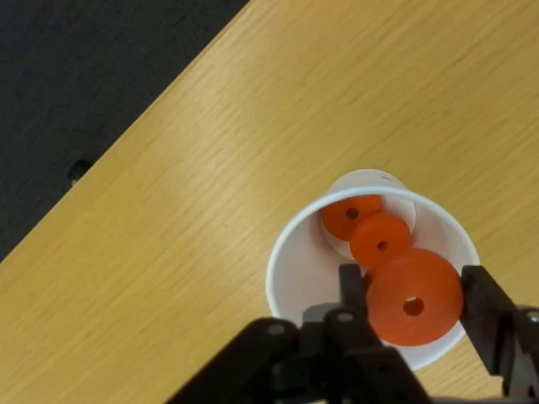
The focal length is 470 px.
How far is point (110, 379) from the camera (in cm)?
35.8
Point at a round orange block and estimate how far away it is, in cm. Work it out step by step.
Location: (416, 297)
Edge pixels: (404, 251), (423, 343)
Apparent size = √((423 - 404)² + (343 - 251)²) = 94 px
Real size ≈ 3.4 cm
Distance = focal length · real size / apparent size = 470 · 3.4 / 94 = 17.0 cm
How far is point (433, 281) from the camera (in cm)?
15.5
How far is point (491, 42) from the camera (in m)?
0.259
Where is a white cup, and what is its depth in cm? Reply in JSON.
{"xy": [308, 255], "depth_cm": 24.9}
